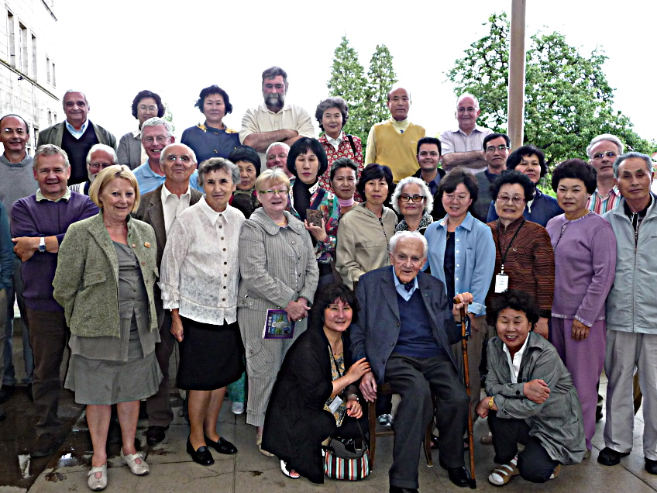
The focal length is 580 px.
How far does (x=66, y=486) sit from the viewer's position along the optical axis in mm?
3569

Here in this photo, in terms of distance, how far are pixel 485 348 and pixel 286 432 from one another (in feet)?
4.90

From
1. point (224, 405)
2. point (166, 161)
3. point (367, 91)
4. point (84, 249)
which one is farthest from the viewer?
point (367, 91)

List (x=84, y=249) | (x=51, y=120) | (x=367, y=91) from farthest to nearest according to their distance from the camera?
1. (x=367, y=91)
2. (x=51, y=120)
3. (x=84, y=249)

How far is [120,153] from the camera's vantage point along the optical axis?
5.40 meters

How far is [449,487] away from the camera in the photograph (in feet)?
12.0

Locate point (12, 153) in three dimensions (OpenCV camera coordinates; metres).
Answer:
(-2.72, -0.80, 4.92)

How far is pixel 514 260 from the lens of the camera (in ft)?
13.4

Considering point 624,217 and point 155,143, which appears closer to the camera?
point 624,217

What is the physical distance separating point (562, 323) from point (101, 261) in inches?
123

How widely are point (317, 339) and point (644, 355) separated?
2.23 m

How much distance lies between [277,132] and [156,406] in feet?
9.17

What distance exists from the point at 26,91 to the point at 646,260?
23934 mm

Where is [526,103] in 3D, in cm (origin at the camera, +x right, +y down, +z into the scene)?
(848, -613, 2494)

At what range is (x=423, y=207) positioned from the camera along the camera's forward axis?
442 cm

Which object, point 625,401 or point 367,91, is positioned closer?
point 625,401

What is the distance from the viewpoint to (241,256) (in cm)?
396

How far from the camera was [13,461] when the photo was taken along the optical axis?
389cm

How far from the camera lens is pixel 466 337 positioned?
3932 millimetres

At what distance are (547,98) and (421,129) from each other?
2144cm

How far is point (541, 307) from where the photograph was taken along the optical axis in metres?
4.00

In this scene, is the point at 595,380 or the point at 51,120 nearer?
the point at 595,380

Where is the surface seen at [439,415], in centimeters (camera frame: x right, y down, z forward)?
(72, 110, 377)
